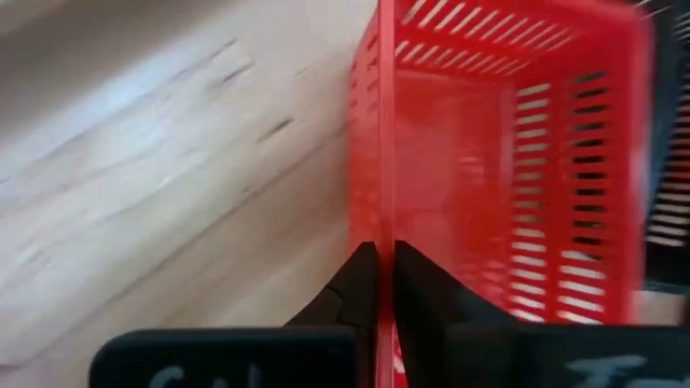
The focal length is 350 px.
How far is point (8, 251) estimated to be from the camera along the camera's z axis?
121 millimetres

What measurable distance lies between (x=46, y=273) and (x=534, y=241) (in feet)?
0.690

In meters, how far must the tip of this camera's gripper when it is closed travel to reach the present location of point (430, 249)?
0.069

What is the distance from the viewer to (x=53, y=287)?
126 millimetres

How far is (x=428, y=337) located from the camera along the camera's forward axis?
65 millimetres

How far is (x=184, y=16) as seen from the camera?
0.131 metres

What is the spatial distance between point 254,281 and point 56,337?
0.073 metres

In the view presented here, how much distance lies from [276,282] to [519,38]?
0.474ft

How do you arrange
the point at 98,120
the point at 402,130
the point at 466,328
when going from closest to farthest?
the point at 466,328, the point at 98,120, the point at 402,130

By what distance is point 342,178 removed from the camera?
157 millimetres

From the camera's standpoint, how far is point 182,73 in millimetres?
132

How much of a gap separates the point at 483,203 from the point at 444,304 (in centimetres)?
12.4

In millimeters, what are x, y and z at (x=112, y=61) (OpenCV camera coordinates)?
(-85, -49, 125)

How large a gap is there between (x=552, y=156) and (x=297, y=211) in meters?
0.124

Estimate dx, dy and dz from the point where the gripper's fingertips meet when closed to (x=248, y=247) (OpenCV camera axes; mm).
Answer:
(-52, 2, 38)

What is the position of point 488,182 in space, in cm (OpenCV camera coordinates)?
(7.2, -0.8, 17.8)

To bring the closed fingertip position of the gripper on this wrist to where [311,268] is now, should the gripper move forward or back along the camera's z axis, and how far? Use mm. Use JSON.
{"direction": "forward", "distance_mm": 48}

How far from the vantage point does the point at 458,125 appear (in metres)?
0.171

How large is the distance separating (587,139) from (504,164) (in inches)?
1.50

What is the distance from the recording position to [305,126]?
0.150 m

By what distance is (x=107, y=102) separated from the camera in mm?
125

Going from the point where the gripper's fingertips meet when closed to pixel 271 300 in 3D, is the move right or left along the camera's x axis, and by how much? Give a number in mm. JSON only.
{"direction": "left", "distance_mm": 44}

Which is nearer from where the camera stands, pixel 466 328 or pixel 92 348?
pixel 466 328

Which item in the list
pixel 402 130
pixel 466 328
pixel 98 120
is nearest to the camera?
pixel 466 328

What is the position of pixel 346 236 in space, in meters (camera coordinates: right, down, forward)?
(-0.001, 0.018, 0.161)

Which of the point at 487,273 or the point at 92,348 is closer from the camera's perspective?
the point at 92,348

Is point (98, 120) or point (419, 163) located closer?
point (98, 120)
